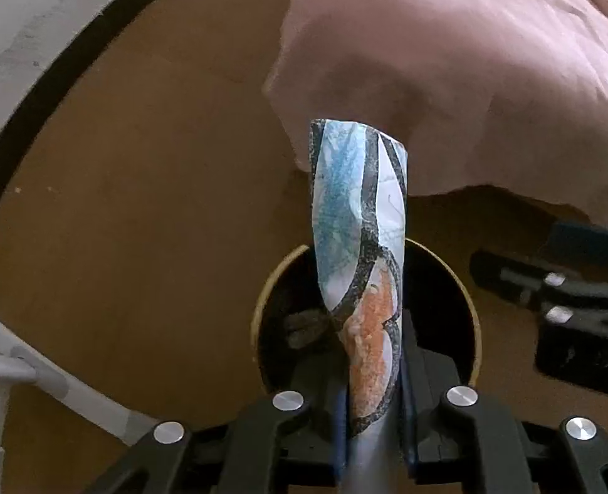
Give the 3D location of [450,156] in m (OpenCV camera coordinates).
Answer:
(0.156, -0.098, 0.386)

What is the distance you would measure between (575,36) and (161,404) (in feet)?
2.574

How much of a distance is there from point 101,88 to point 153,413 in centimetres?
66.5

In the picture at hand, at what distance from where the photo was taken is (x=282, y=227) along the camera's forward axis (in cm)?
65.6

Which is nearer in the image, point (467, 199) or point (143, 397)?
point (143, 397)

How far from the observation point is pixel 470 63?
0.293m

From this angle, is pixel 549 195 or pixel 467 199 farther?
pixel 467 199

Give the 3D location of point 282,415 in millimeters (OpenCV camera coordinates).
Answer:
(-5, 34, 74)

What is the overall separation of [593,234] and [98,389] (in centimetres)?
66.6

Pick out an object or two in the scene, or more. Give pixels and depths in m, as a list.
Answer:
- round black bin (466, 299): 0.396 m
- pink bedspread (524, 29): 0.298 m
- rolled paper (361, 262): 0.096 m

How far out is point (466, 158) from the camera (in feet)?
1.272

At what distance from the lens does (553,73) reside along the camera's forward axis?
0.931 ft

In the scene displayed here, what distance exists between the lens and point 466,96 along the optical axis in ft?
1.026

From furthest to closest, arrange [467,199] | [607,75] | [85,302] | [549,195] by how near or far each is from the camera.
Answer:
[467,199] → [85,302] → [549,195] → [607,75]

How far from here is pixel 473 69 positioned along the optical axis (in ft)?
0.968

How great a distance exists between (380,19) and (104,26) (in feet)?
2.526

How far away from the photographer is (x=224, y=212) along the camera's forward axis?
2.150 feet

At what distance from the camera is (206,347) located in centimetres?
58.0
